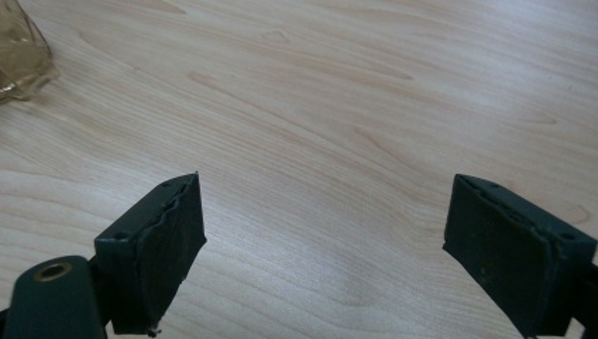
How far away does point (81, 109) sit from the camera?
187mm

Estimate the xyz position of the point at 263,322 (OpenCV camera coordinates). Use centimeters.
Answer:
(-1.6, 7.0, 14.0)

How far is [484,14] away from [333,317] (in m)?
0.263

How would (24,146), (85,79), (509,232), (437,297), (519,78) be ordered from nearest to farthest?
(509,232)
(437,297)
(24,146)
(85,79)
(519,78)

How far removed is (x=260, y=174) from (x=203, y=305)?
0.072 metres

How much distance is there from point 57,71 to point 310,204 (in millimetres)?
188

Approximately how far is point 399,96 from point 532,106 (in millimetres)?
92

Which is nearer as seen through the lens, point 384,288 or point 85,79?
point 384,288

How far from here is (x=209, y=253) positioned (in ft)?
0.501

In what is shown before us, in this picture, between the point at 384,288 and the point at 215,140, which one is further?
the point at 215,140

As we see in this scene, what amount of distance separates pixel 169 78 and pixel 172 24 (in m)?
0.053

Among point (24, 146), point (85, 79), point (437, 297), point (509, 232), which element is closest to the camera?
point (509, 232)

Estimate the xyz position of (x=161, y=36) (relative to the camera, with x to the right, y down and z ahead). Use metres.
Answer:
(-0.099, -0.096, 0.220)

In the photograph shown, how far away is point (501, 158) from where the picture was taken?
0.616 feet

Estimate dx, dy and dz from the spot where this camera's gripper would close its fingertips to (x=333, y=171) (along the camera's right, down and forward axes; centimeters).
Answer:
(1.1, -0.5, 6.5)

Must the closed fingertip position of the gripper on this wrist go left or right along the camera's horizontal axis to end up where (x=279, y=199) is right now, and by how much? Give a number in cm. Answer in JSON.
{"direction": "left", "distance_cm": 1.9}

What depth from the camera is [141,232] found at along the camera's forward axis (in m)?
0.064

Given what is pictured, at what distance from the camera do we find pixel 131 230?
0.063 meters

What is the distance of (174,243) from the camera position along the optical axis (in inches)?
3.02

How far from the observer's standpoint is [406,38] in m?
0.232

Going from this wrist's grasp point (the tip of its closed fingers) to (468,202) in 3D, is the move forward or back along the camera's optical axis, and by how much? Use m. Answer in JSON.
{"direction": "back", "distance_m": 0.027}

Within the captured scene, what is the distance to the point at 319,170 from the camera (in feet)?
0.581

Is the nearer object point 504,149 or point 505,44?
point 504,149

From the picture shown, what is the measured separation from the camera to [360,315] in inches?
5.64

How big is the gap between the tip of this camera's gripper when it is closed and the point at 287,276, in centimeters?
6.1

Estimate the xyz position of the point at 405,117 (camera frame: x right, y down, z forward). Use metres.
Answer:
(0.069, -0.033, 0.198)

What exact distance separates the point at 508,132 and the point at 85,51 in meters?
0.289
